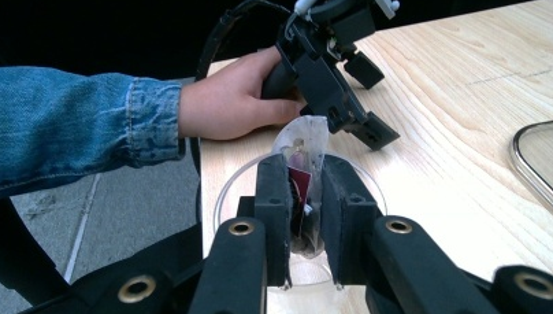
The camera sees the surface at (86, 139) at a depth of 24.0 cm.
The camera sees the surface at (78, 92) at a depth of 23.5 cm.
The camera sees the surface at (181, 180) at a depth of 116.3 cm.
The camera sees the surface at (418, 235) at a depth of 6.6 cm.
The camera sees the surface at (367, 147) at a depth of 27.0 cm.
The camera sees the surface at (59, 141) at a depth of 23.5 cm.
